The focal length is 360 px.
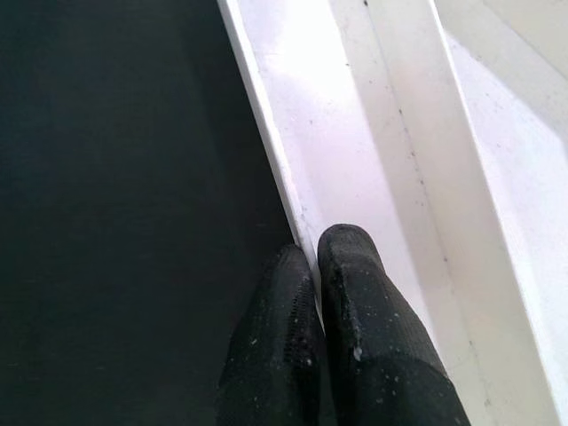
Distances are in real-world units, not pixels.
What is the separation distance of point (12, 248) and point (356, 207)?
13.1 centimetres

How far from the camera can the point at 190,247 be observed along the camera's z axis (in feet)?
0.462

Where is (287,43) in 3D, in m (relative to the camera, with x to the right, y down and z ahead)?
(0.002, -0.071, 0.155)

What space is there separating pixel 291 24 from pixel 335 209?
0.269 feet

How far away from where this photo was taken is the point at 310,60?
0.514 ft

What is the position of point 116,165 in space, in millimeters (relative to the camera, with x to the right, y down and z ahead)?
(-65, -17, 140)

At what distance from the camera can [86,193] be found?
0.450 feet

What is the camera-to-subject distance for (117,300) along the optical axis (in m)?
0.135

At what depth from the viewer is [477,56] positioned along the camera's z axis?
0.186 m

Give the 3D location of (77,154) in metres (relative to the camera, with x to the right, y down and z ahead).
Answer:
(-0.078, -0.020, 0.137)

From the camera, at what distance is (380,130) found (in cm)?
16.0

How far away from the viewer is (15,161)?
0.134 m

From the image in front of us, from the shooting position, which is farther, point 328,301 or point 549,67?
point 549,67

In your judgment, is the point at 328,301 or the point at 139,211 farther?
the point at 139,211

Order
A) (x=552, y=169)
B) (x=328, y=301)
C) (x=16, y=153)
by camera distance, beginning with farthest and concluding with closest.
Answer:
(x=552, y=169)
(x=16, y=153)
(x=328, y=301)

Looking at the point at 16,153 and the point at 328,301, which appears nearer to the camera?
the point at 328,301

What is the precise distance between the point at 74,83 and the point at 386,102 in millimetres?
128

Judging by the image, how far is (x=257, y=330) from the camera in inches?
2.52

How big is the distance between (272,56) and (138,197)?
0.265 feet

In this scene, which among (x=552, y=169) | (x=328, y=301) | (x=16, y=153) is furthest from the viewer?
(x=552, y=169)

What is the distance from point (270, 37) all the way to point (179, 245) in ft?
0.310

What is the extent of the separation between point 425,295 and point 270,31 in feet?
0.429

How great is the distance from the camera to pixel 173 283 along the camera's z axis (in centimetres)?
13.9
